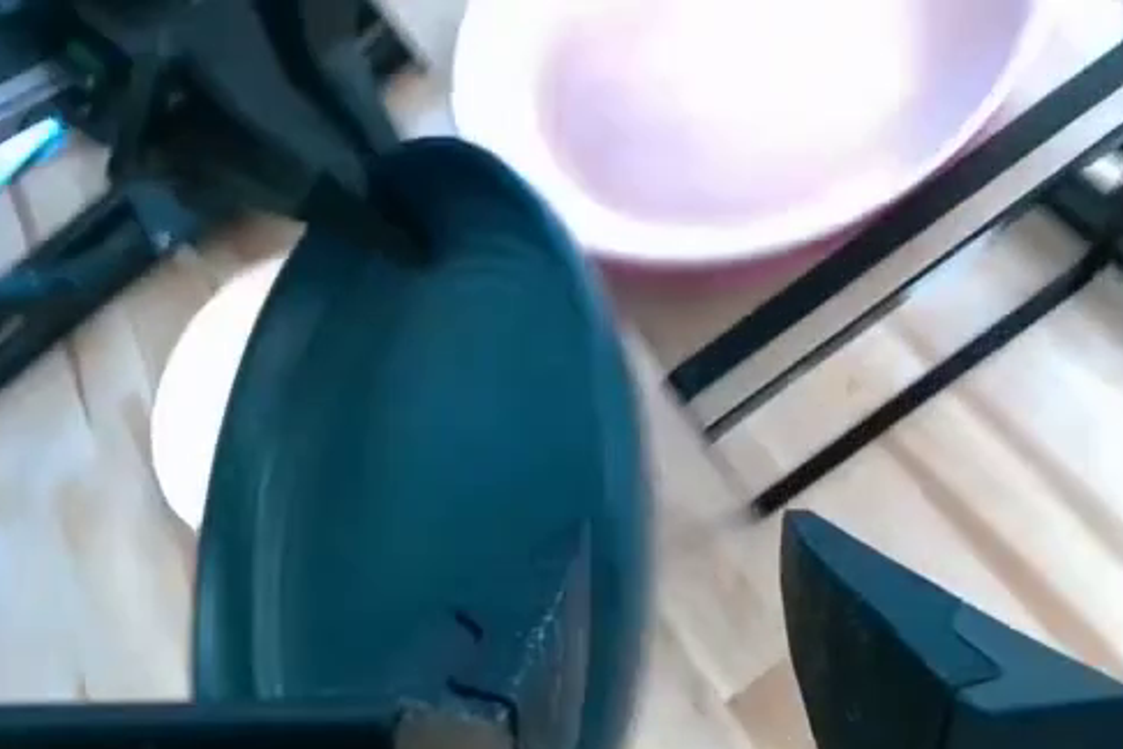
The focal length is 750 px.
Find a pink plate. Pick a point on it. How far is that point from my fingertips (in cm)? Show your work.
Where the fingertips would meet: pixel (691, 545), depth ≈ 10.9 cm
Pink plate: pixel (719, 125), depth ≈ 27.4 cm
Ahead = object depth − fingertip depth = 27.4 − 10.9 = 16.5 cm
Right of the fingertips ≈ 2.7 cm
Down from the fingertips ≈ -12.5 cm
Total distance = √(ahead² + right² + down²) = √(16.5² + 2.7² + (-12.5)²) = 20.9 cm
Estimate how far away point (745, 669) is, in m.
0.35
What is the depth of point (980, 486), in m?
0.35
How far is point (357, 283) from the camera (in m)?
0.23
